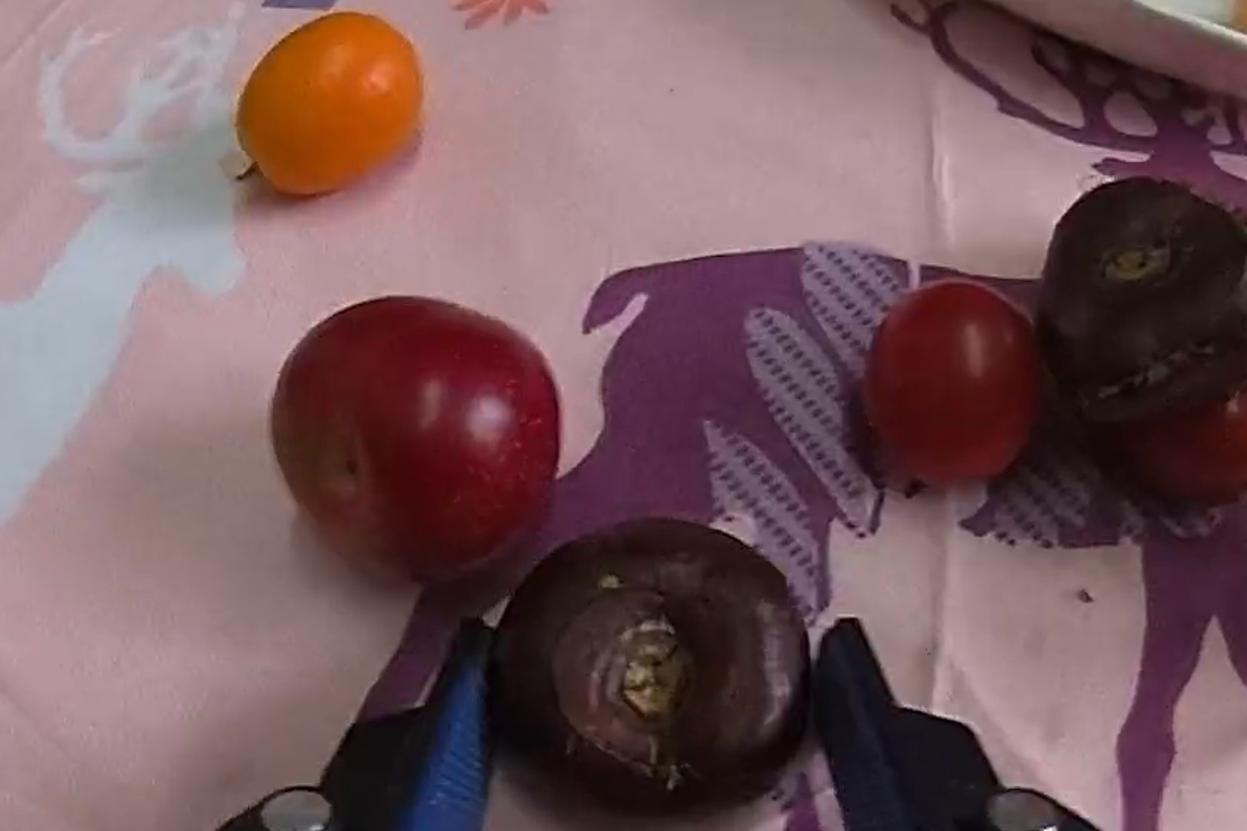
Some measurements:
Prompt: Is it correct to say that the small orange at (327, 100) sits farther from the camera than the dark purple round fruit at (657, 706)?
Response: yes

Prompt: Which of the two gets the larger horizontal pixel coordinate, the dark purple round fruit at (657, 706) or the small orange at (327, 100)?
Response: the dark purple round fruit

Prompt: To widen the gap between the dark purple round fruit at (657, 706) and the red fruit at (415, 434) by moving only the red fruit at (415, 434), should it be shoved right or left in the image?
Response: left

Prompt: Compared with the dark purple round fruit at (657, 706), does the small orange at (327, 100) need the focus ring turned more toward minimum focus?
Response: no

